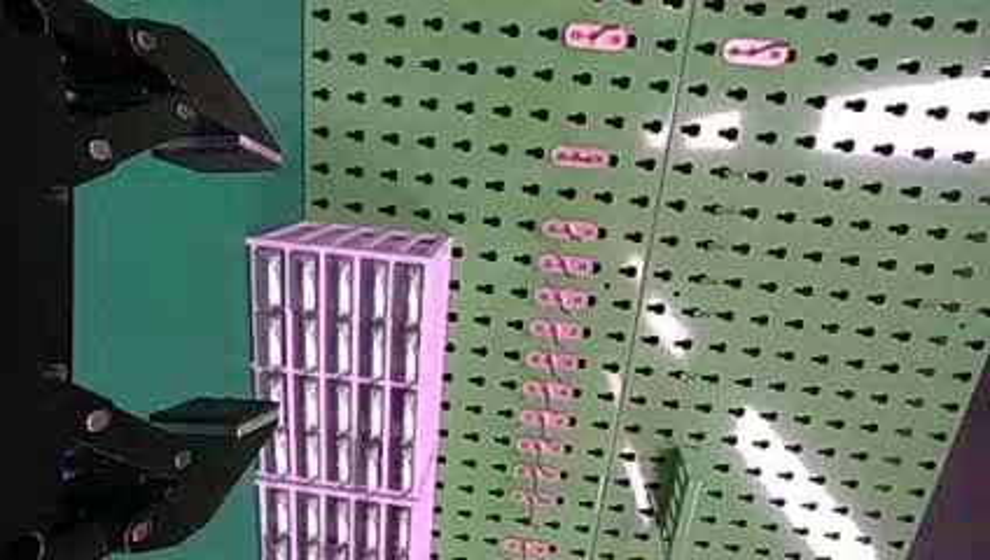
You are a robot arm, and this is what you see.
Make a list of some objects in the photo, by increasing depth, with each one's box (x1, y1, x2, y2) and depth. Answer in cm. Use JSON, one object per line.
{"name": "pink pegboard hook", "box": [721, 37, 792, 68], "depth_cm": 63.1}
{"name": "pink pegboard hook", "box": [565, 21, 630, 54], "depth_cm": 63.5}
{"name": "pink pegboard hook", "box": [551, 145, 612, 170], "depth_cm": 68.0}
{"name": "green pegboard", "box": [306, 0, 990, 560], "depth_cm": 68.6}
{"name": "pink pegboard hook", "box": [542, 219, 600, 243], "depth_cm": 70.9}
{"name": "pink pegboard hook", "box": [537, 252, 595, 278], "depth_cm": 72.3}
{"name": "pink pegboard hook", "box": [535, 287, 593, 310], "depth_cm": 73.7}
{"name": "green pegboard bracket", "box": [651, 446, 703, 560], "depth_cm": 74.8}
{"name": "pink pegboard hook", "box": [530, 320, 584, 343], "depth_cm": 75.0}
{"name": "pink pegboard hook", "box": [525, 350, 581, 373], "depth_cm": 76.2}
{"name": "pink pegboard hook", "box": [523, 380, 574, 401], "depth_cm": 77.4}
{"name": "pink pegboard hook", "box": [518, 408, 572, 429], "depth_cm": 78.8}
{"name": "pink pegboard hook", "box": [516, 439, 565, 455], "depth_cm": 80.1}
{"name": "pink pegboard hook", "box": [514, 464, 563, 483], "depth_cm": 81.5}
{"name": "pink pegboard hook", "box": [509, 490, 558, 506], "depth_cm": 82.8}

